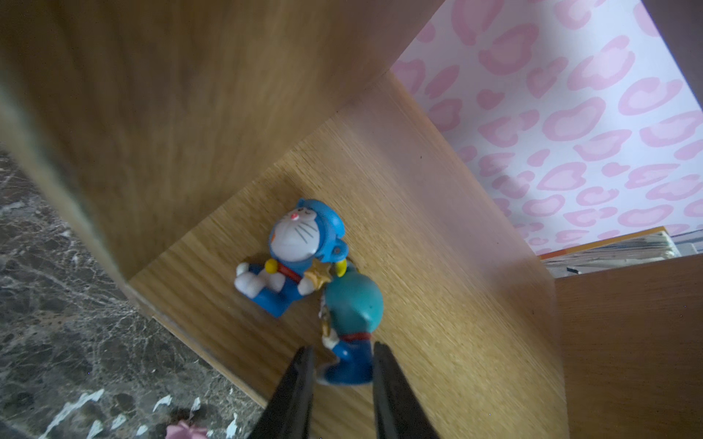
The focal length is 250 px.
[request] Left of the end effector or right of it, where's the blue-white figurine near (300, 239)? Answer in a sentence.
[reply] In the photo, the blue-white figurine near (300, 239) is found to the left of the gripper.
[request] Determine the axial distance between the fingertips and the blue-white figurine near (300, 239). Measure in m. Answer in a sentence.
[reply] The blue-white figurine near (300, 239) lies ahead of the gripper tips, along the gripper axis, by 0.02 meters.
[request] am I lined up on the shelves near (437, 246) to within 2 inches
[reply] no
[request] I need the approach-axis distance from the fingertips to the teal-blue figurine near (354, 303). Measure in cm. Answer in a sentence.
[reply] The axial distance from the jaws to the teal-blue figurine near (354, 303) is 1 centimeter.
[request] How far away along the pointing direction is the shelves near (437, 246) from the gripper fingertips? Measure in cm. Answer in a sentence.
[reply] Along where the gripper points, the separation between its tips and the shelves near (437, 246) is 10 centimeters.
